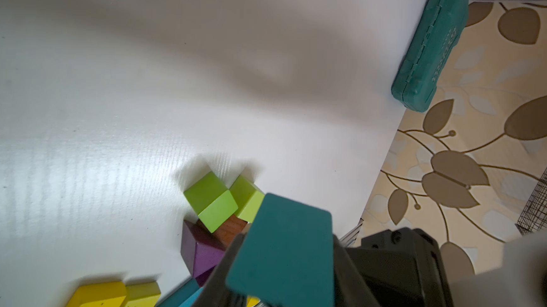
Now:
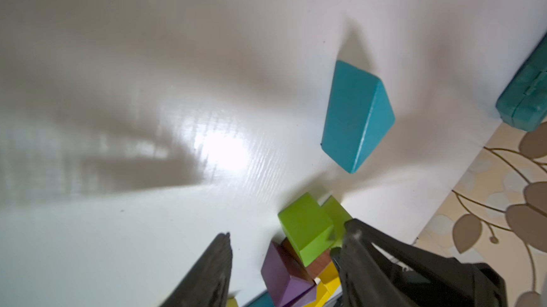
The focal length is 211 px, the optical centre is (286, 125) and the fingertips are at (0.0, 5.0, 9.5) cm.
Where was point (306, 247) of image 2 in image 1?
[204, 210]
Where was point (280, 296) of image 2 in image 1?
[194, 266]
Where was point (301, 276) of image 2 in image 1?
[213, 245]
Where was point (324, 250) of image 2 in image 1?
[229, 217]
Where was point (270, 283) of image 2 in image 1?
[187, 259]
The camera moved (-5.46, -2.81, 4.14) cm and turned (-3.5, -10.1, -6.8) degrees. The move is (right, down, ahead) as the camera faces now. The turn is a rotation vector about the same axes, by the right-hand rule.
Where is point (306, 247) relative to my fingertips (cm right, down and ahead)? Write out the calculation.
Same point in image 1: (204, 210)
Lens distortion: small
Without the rotation = (204, 210) rotated by (3.5, 10.1, 6.8) degrees = (238, 184)
Shift in x = 238 - 306 = -68 px
Pixels from centre = 238 - 286 = -48 px
Depth = (focal length * move right - pixels from centre * move ahead) / shift = (211 * (-5.46) - (-48) * 4.14) / (-68) = (-1152.06 - (-198.72)) / (-68) = -953.34 / (-68) = 14.0 cm
Right of the camera ~ 1.3 cm
Down from the camera ~ 7.6 cm
From the fingertips = (right, down, depth) - fingertips = (1.3, 7.6, 14.0) - (0.0, 5.0, 9.5) = (1.3, 2.6, 4.5) cm
Between the fingers? no
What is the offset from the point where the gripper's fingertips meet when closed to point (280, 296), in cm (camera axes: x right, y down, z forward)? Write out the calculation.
Same point in image 1: (194, 266)
Lens distortion: small
Without the rotation = (194, 266) rotated by (3.5, 10.1, 6.8) degrees = (224, 232)
Shift in y = 232 - 296 = -64 px
Pixels from centre = 232 - 125 = 107 px
Depth = (focal length * move down - pixels from centre * move ahead) / shift = (211 * (-2.81) - 107 * 4.14) / (-64) = (-592.91 - 442.98) / (-64) = -1035.89 / (-64) = 16.2 cm
Right of the camera ~ -0.4 cm
Down from the camera ~ 12.4 cm
From the fingertips = (right, down, depth) - fingertips = (-0.4, 12.4, 16.2) - (0.0, 5.0, 9.5) = (-0.4, 7.4, 6.7) cm
Between the fingers? no
